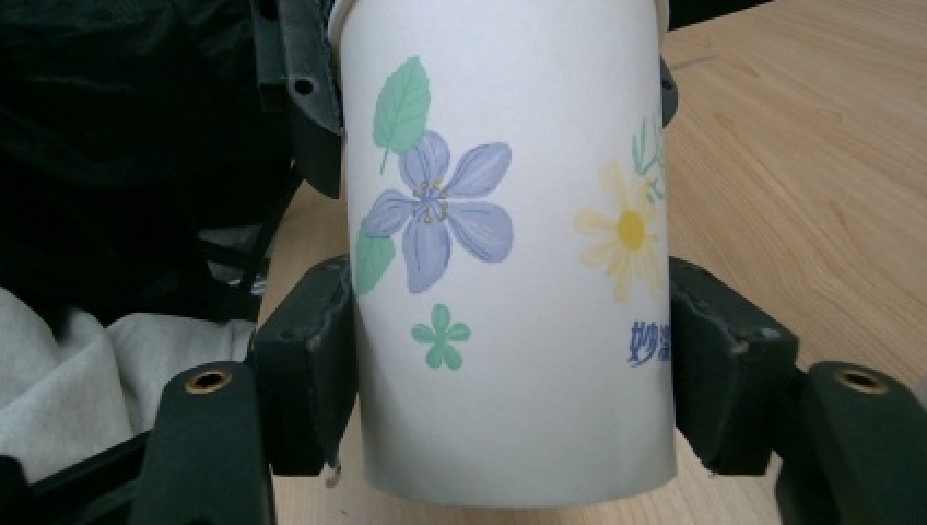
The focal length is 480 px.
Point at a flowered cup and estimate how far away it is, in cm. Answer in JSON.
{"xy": [503, 154], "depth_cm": 7.1}
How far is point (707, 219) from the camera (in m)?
0.282
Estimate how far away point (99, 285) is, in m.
0.335
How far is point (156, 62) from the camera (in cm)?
26.4
